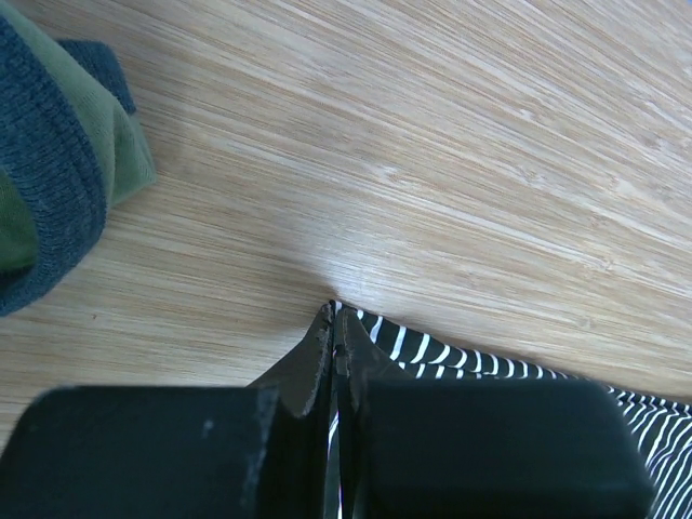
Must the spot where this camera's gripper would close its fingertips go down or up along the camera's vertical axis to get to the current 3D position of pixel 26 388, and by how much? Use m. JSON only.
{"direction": "down", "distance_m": 0.020}

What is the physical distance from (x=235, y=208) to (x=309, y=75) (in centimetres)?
4.7

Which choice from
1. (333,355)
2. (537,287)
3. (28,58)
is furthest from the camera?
(537,287)

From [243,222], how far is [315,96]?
45 millimetres

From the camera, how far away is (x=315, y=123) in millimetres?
133

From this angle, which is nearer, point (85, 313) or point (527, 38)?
point (85, 313)

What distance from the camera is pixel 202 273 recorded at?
0.135 metres

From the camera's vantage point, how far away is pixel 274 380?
8.3 cm

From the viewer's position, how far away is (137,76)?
11.4 centimetres

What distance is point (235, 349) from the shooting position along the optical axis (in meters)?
0.146

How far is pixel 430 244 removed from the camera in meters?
0.160

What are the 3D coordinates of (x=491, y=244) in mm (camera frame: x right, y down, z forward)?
(58, -7, 169)

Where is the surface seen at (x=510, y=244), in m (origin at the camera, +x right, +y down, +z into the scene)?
(0.067, -0.007, 0.172)

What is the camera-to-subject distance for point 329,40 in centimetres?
12.8

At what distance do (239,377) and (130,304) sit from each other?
1.74 inches

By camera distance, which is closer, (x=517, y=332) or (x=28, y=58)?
(x=28, y=58)

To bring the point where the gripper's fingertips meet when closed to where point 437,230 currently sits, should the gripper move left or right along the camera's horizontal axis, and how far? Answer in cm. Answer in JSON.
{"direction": "right", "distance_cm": 3.7}

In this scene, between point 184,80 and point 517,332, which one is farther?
point 517,332

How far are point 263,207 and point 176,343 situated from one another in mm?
53

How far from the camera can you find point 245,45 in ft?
0.396

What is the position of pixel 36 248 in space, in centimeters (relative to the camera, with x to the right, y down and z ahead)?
(-7.9, -0.4, 10.7)

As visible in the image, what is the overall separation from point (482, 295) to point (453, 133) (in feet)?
0.220

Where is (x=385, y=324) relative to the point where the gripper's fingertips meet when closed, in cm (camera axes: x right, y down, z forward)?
(1.8, 0.6, 1.2)

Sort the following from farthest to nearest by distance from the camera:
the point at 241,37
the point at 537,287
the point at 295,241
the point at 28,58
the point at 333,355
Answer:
the point at 537,287, the point at 295,241, the point at 241,37, the point at 333,355, the point at 28,58

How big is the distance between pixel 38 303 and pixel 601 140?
210 mm

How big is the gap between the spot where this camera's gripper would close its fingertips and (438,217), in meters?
0.051

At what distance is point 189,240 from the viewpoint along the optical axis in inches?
5.14
